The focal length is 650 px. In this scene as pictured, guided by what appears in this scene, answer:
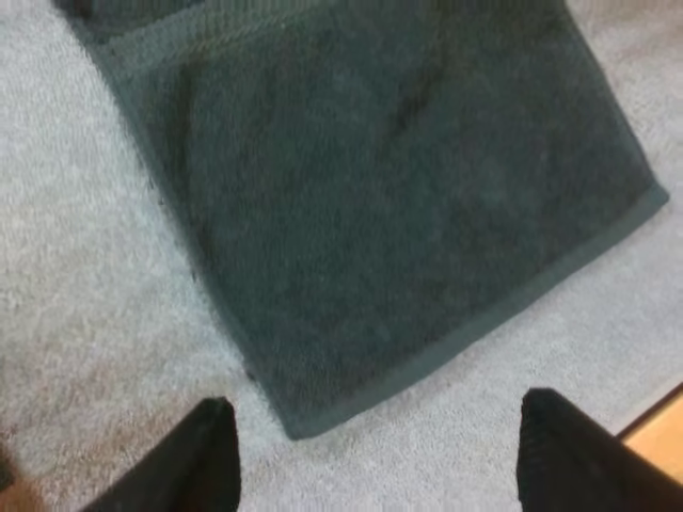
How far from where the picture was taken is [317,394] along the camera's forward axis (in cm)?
34.9

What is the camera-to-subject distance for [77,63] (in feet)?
1.11

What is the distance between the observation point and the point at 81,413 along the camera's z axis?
316 mm

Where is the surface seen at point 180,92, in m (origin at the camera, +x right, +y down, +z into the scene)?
(-0.094, -0.094, 0.351)

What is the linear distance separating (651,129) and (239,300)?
0.29 m

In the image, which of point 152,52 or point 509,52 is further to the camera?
point 509,52

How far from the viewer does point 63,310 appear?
1.050 feet

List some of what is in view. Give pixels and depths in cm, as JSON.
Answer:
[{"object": "towel", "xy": [375, 204], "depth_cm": 37.3}]

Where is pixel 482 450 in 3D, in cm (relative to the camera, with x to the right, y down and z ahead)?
(7.2, 10.4, 37.1)

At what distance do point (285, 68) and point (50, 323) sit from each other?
0.18 m

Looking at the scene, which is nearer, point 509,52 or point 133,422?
point 133,422

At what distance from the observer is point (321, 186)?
0.36 m

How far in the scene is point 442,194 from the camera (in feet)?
1.27

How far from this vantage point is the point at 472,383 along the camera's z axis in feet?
1.23

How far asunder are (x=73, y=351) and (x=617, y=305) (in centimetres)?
31.5

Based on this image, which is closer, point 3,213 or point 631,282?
point 3,213

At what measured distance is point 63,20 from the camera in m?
0.34

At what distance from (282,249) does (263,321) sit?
0.04m
